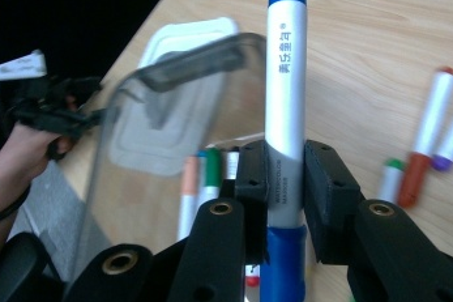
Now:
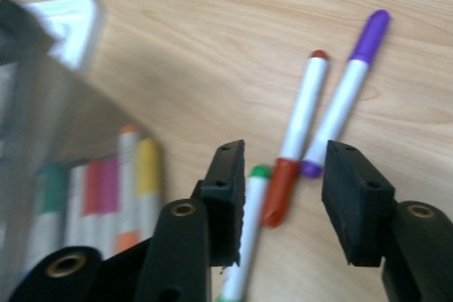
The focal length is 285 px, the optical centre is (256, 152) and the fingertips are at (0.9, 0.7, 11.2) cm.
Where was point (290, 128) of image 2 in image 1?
[421, 130]
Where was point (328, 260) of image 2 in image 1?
out of view
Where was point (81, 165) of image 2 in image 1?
[235, 151]
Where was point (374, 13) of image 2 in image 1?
out of view
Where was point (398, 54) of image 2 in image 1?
out of view
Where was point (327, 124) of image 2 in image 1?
out of view
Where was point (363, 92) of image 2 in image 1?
out of view
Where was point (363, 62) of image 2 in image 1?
out of view
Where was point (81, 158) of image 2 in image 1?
[233, 146]
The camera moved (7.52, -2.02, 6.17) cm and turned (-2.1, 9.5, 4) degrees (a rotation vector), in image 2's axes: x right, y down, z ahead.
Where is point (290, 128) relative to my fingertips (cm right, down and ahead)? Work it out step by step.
Same point in image 1: (421, 130)
Lens distortion: small
With the camera's turn undone = (421, 130) rotated by (2.1, -9.5, -4) degrees = (361, 112)
Disparity in x = 361 - 290 = 71 px
Pixels from centre = 361 - 256 = 105 px
Depth = (focal length * move right - pixels from centre * move ahead) / disparity = (285 * 7.52 - 105 * 6.17) / 71 = (2143.2 - 647.85) / 71 = 1495.35 / 71 = 21.1 cm
Right of the camera = (x - centre x) * depth / focal length = (290 - 256) * 21.1 / 285 = 2.5 cm
Down from the camera = (y - centre y) * depth / focal length = (128 - 152) * 21.1 / 285 = -1.8 cm
From the fingertips = (right, down, depth) - fingertips = (2.5, -1.8, 21.1) - (0.9, 0.7, 11.2) = (1.6, -2.5, 9.9) cm
Between the fingers? no
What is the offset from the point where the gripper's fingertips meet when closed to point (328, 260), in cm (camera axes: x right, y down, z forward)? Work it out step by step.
Same point in image 1: out of view, so can't triangulate
Depth by eye: about 18.3 cm
Right of the camera = (x - centre x) * depth / focal length = (328 - 256) * 18.3 / 285 = 4.6 cm
Down from the camera = (y - centre y) * depth / focal length = (260 - 152) * 18.3 / 285 = 6.9 cm
From the fingertips = (right, down, depth) - fingertips = (4.6, 6.9, 18.3) - (0.9, 0.7, 11.2) = (3.7, 6.2, 7.1) cm
Between the fingers? no
